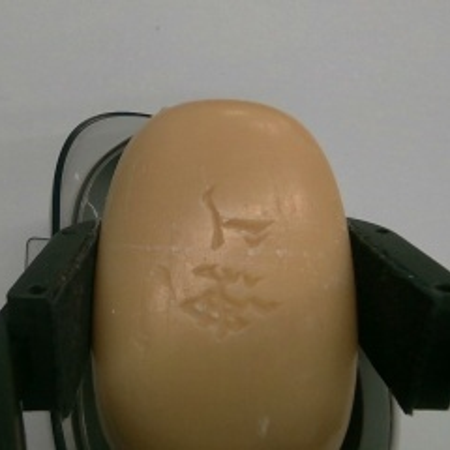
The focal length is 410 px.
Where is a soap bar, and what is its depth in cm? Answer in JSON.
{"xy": [224, 293], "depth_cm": 7.4}
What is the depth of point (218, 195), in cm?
8.0
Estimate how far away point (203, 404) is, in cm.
7.0
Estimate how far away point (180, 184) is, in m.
0.08
